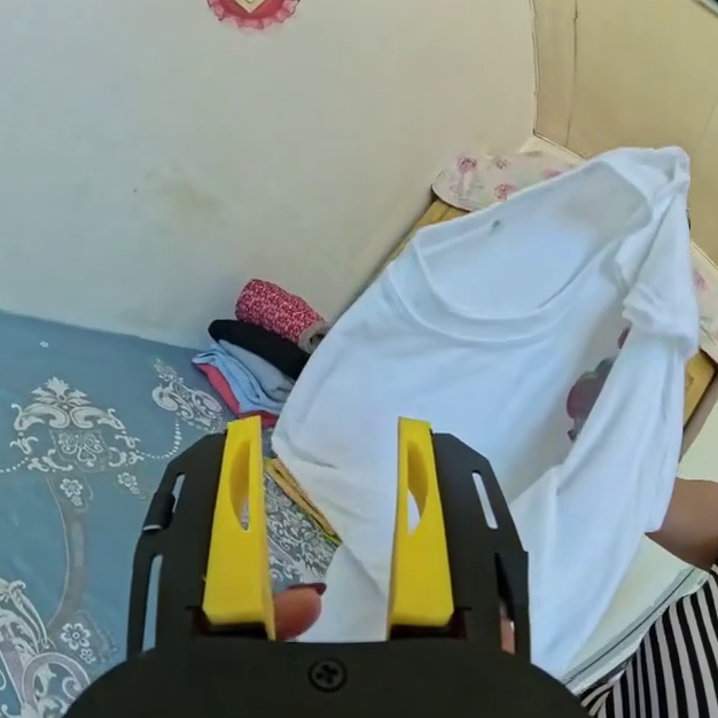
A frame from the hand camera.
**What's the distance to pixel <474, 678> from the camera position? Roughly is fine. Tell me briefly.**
It's about 4cm away.

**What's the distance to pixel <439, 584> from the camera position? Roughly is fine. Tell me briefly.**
It's about 6cm away.

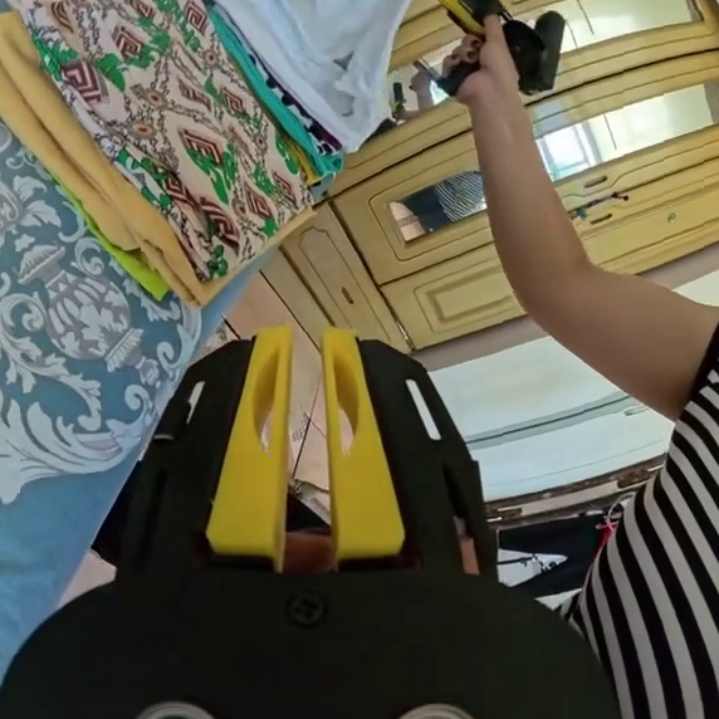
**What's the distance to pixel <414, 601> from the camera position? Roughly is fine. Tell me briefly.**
It's about 5cm away.

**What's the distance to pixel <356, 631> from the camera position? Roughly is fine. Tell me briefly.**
It's about 5cm away.

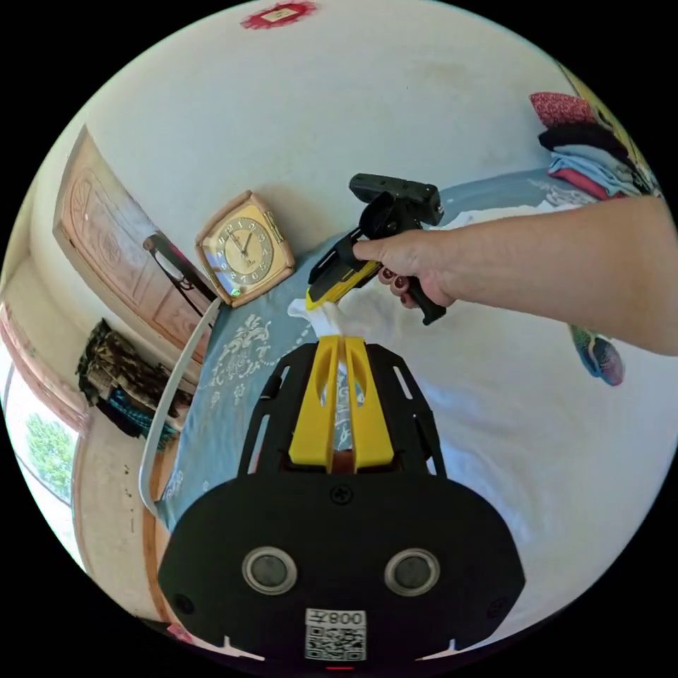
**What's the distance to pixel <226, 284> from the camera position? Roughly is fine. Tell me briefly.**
It's about 73cm away.

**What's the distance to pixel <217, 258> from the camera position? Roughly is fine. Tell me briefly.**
It's about 67cm away.

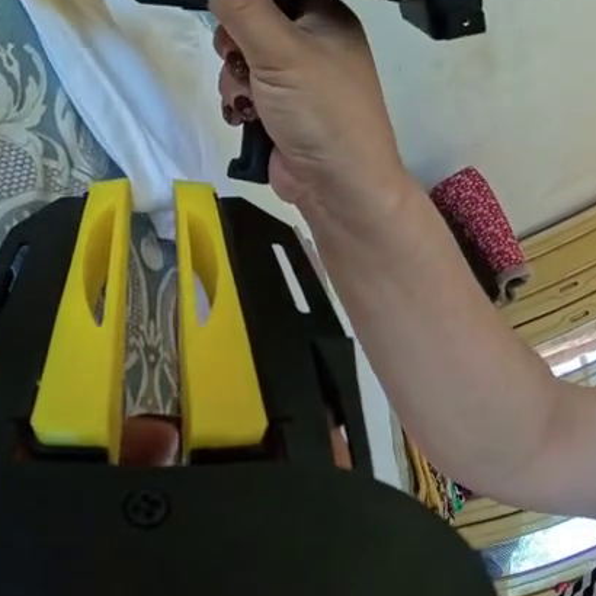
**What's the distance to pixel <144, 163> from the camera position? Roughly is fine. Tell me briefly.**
It's about 19cm away.

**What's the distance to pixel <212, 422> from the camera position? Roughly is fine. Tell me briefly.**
It's about 7cm away.

